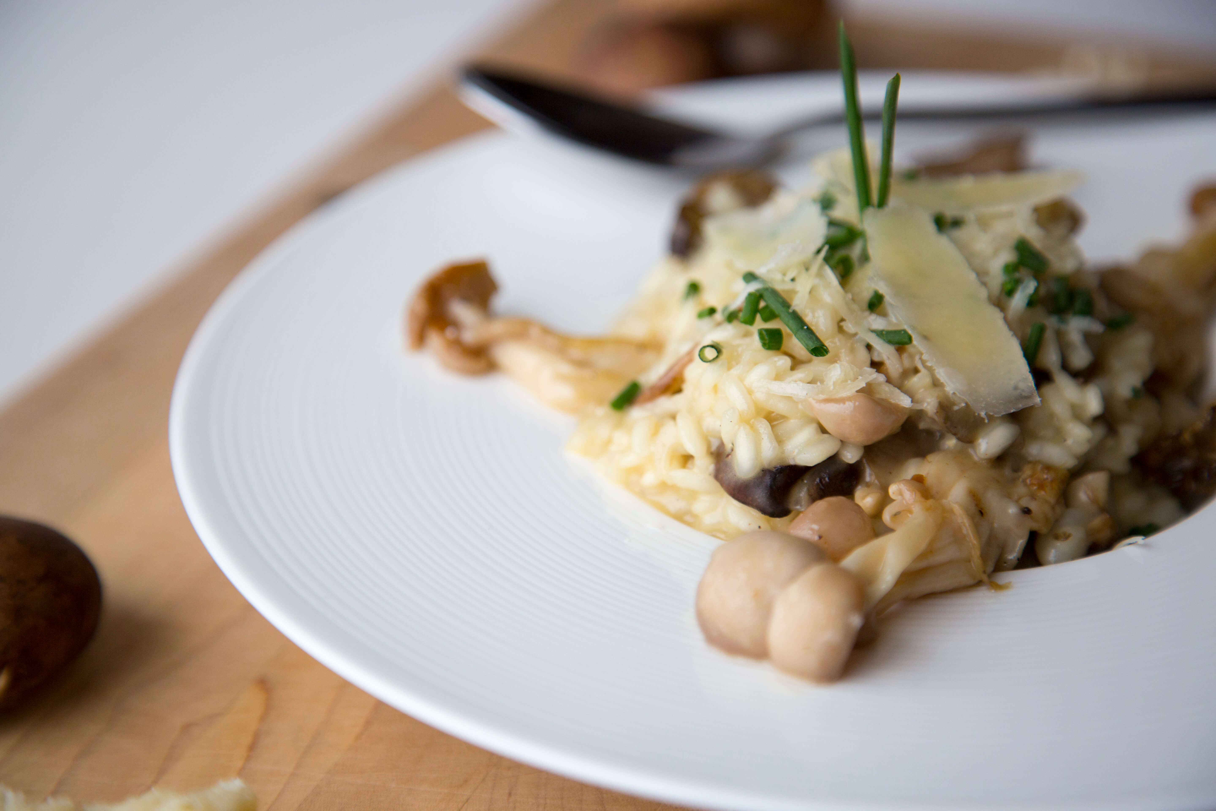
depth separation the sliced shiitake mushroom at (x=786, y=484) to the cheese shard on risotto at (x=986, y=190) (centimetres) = 3.8
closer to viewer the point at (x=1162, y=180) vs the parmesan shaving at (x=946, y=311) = parmesan shaving at (x=946, y=311)
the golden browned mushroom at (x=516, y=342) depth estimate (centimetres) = 27.6
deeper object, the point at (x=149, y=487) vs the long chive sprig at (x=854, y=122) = point at (x=149, y=487)
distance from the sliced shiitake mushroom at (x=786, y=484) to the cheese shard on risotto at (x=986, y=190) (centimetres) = 8.0
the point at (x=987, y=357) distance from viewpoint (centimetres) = 23.7
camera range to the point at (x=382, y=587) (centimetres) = 22.0
